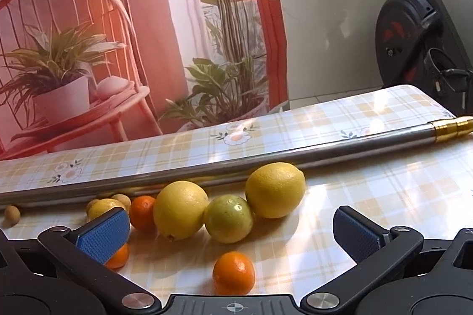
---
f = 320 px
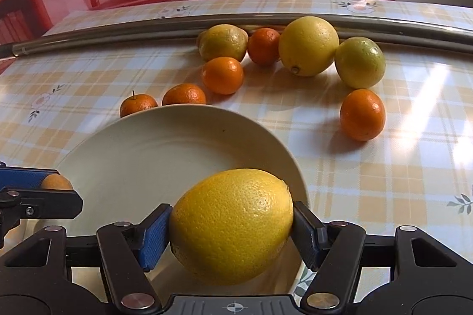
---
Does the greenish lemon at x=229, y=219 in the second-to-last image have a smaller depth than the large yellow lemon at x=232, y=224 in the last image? No.
